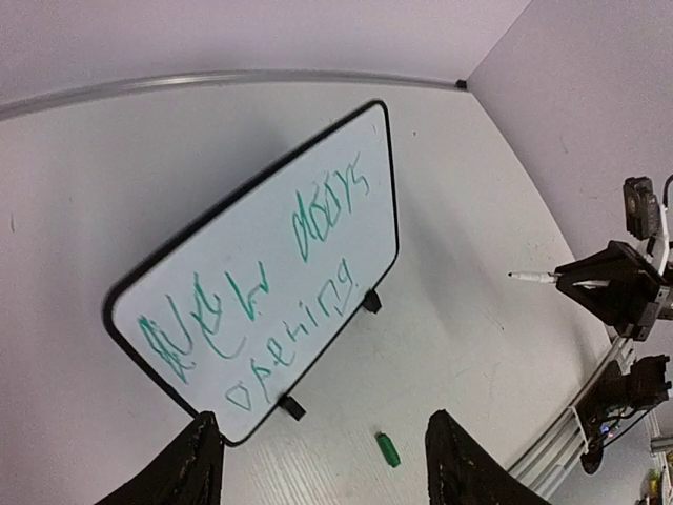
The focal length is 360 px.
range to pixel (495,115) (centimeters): 80.0
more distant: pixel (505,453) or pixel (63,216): pixel (505,453)
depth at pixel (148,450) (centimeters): 27.7
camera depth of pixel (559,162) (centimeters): 68.0
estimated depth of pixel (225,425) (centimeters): 26.4
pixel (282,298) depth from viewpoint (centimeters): 28.0
